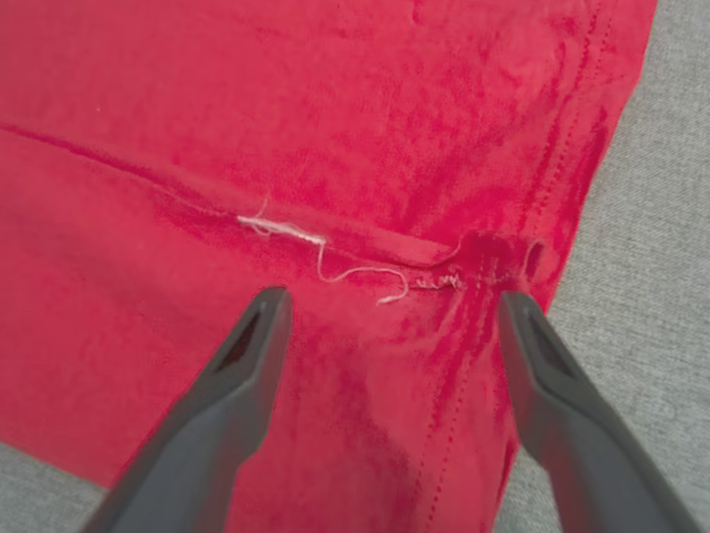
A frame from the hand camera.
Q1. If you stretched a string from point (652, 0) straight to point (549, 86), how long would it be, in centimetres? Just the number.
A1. 4.6

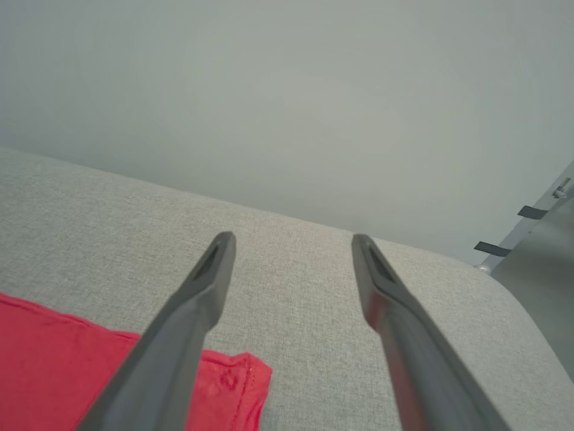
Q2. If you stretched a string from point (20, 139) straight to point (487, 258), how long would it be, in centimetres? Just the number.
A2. 96.7

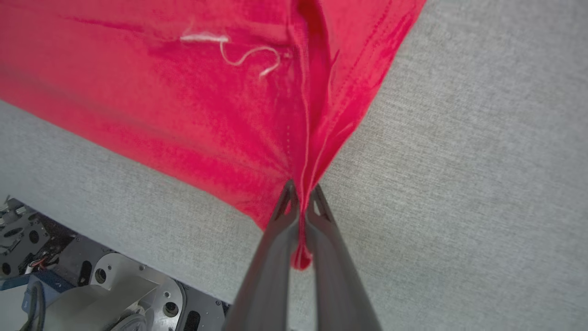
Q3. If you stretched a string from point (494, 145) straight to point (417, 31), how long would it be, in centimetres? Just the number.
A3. 7.4

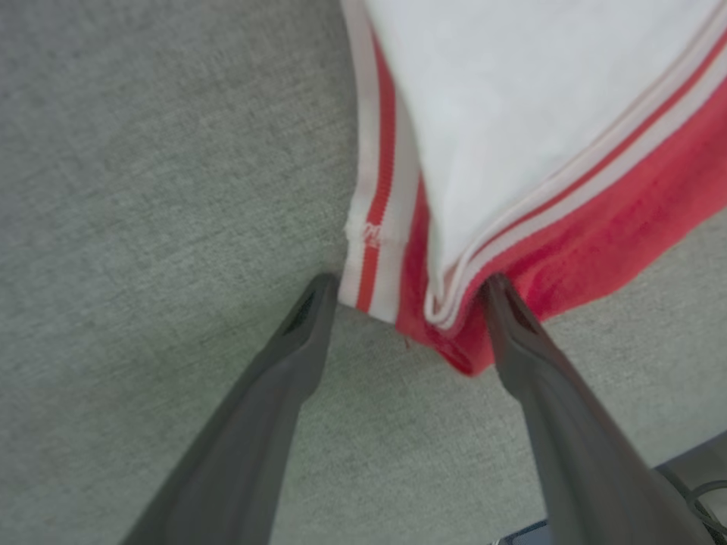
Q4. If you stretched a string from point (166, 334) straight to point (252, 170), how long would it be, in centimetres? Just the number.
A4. 4.8

